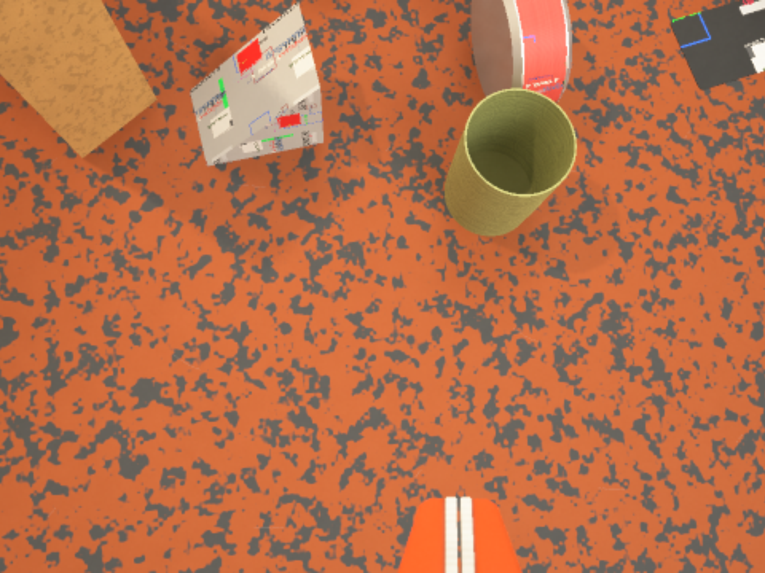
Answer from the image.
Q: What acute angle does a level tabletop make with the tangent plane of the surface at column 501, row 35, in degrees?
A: 90
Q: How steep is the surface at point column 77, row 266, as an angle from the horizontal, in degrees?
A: 0
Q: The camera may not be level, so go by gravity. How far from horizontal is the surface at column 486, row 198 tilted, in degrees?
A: 89
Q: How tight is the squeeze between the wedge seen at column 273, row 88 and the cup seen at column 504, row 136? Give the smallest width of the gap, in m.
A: 0.08
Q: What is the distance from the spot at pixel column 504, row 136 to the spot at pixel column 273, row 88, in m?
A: 0.14
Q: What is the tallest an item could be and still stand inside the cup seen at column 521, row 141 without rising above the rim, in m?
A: 0.08
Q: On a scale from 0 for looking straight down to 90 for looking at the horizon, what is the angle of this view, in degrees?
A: 12
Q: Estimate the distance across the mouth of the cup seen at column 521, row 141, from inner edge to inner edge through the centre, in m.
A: 0.06
